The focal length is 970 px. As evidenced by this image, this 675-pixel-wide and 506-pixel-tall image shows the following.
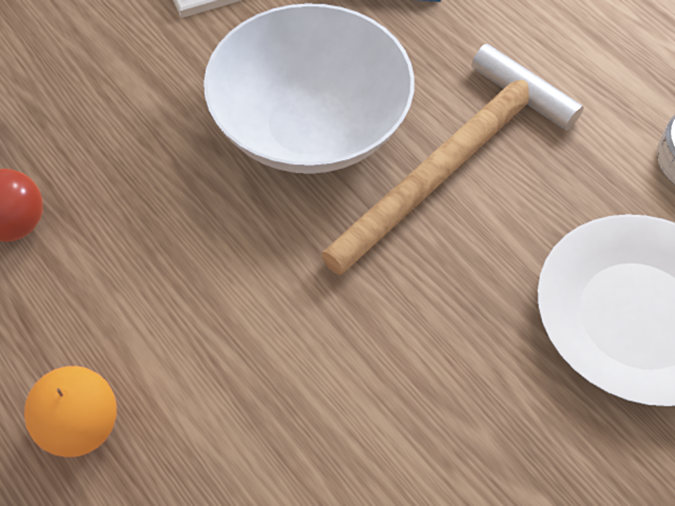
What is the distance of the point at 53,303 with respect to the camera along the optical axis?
31.62 inches

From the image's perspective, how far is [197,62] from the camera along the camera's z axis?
3.089 ft

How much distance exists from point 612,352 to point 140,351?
1.246ft

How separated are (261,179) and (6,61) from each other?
29.1 cm

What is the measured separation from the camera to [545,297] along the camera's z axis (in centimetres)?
79.1

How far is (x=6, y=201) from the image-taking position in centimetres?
79.0

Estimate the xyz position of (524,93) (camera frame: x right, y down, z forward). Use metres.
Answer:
(0.172, -0.147, 0.897)

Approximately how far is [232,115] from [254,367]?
0.241 m

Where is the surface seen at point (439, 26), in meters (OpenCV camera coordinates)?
(0.101, -0.226, 0.970)

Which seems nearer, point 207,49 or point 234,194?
point 234,194

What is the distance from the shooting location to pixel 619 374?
767 millimetres

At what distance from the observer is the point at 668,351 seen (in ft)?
2.577

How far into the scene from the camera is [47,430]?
690 mm

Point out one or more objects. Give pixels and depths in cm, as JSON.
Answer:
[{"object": "plate", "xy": [647, 310], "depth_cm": 80.4}, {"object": "hammer", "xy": [456, 151], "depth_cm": 86.0}]

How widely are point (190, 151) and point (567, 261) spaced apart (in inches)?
13.78

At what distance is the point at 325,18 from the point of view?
904 mm
